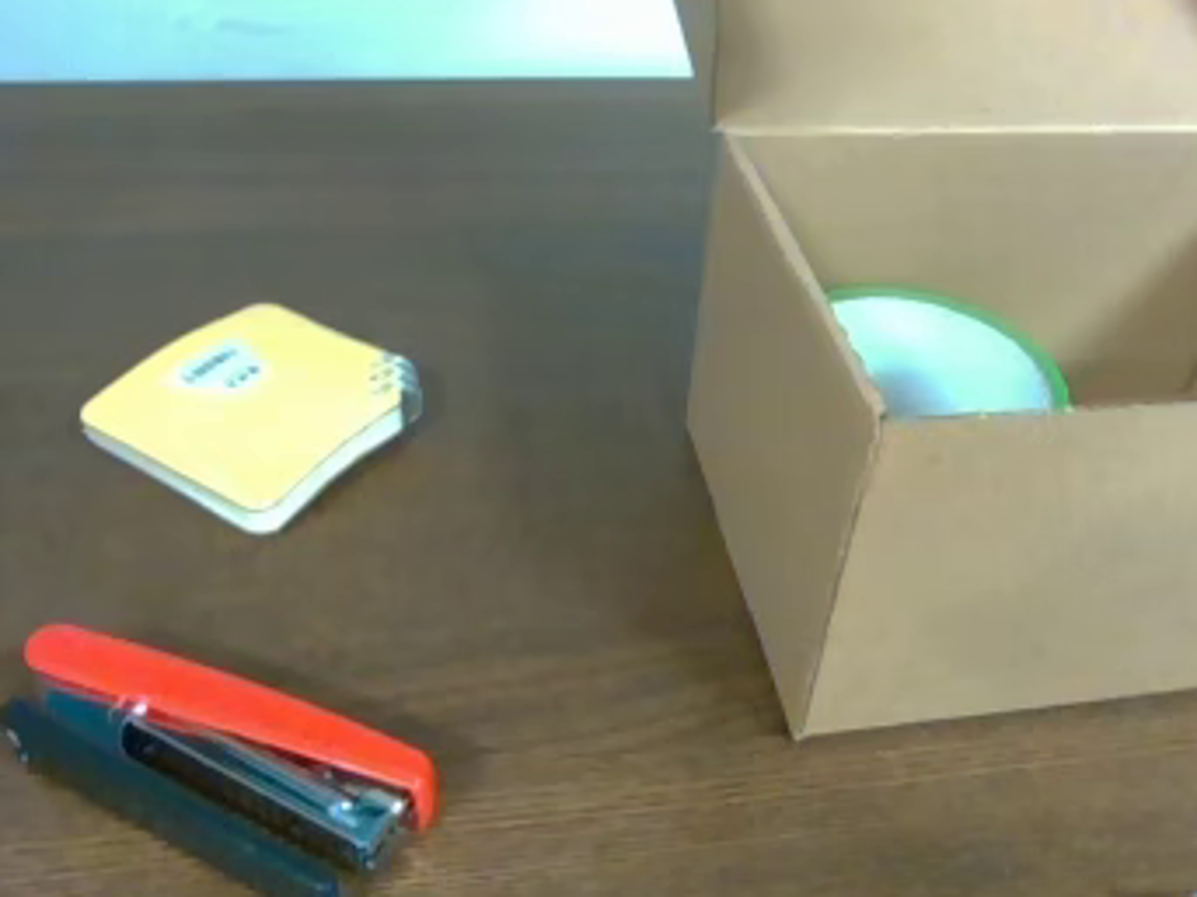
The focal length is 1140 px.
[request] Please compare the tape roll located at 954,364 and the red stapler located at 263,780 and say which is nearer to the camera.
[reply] red stapler
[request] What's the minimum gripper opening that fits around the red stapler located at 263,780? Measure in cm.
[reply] 3.7
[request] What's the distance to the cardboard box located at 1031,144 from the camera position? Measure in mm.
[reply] 329
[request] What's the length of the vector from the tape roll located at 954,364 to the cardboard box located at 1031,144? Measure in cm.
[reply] 6.6
